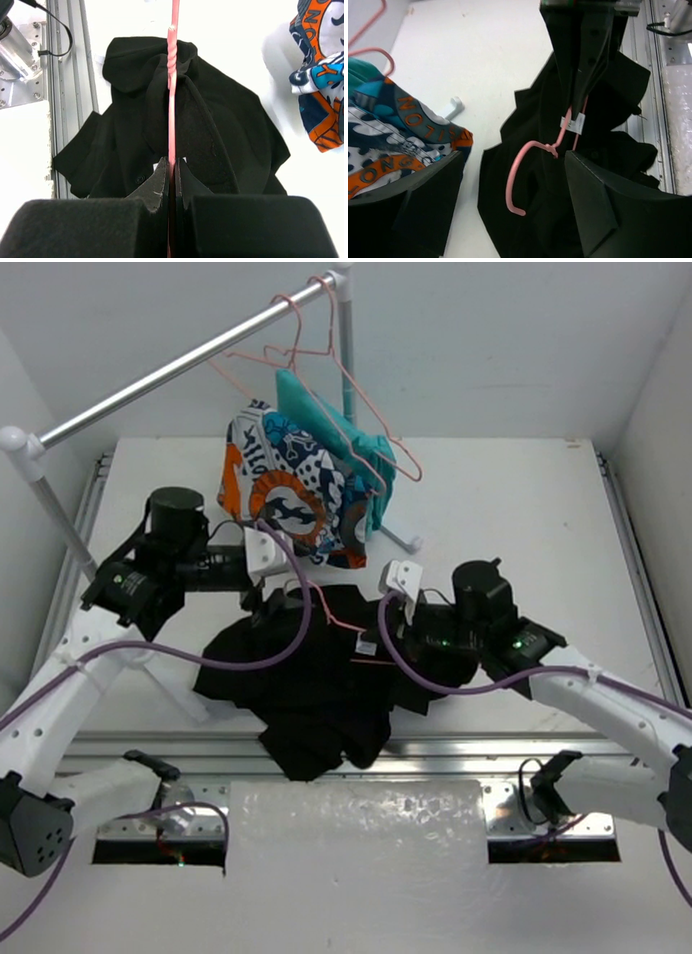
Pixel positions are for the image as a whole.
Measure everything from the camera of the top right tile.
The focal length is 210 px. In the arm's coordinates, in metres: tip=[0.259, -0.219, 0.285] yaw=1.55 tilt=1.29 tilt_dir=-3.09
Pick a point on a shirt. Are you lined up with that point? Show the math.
Shirt: pixel (491, 193)
Where the gripper would land if lowered vertically: (558, 195)
Gap right in the image ≈ -0.129 m
Gap up in the image ≈ 0.005 m
Image right, in the arm's axes = (cos(yaw), sin(yaw)) = (cos(1.55), sin(1.55)) = (0.021, 1.000)
Image up, in the arm's axes = (-sin(yaw), cos(yaw)) = (-1.000, 0.021)
Move = gap right × image right + gap up × image up = -0.129 × (0.021, 1.000) + 0.005 × (-1.000, 0.021) = (-0.008, -0.129) m
New position = tip + move = (0.259, -0.219) + (-0.008, -0.129) = (0.251, -0.348) m
Length of the move = √((-0.008)² + (-0.129)²) = 0.129 m
Lined up (within 0.02 m)? 0.129 ≥ 0.02, so no
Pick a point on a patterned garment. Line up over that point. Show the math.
Patterned garment: pixel (402, 134)
Where the gripper would land if lowered vertically: (558, 195)
Gap right in the image ≈ -0.166 m
Gap up in the image ≈ 0.058 m
Image right, in the arm's axes = (cos(yaw), sin(yaw)) = (cos(1.55), sin(1.55)) = (0.021, 1.000)
Image up, in the arm's axes = (-sin(yaw), cos(yaw)) = (-1.000, 0.021)
Move = gap right × image right + gap up × image up = -0.166 × (0.021, 1.000) + 0.058 × (-1.000, 0.021) = (-0.061, -0.165) m
New position = tip + move = (0.259, -0.219) + (-0.061, -0.165) = (0.198, -0.384) m
Length of the move = √((-0.061)² + (-0.165)²) = 0.176 m
Lined up to begin with (within 0.02 m)? 0.176 ≥ 0.02, so no
